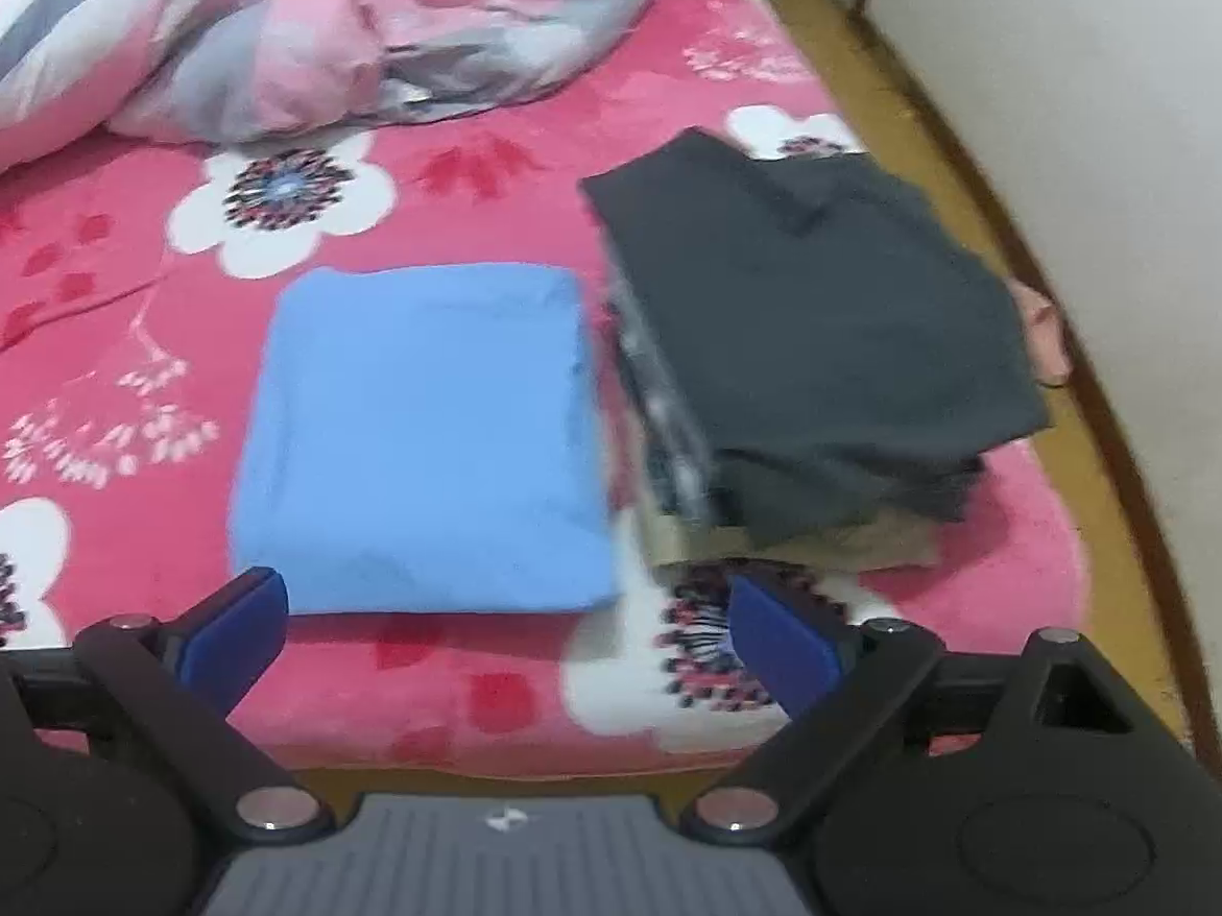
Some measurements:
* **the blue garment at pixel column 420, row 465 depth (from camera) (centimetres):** 50.3
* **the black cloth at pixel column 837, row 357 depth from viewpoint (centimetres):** 42.7
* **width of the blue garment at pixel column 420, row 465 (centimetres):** 24.5
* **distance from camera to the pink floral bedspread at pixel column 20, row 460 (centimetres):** 59.6
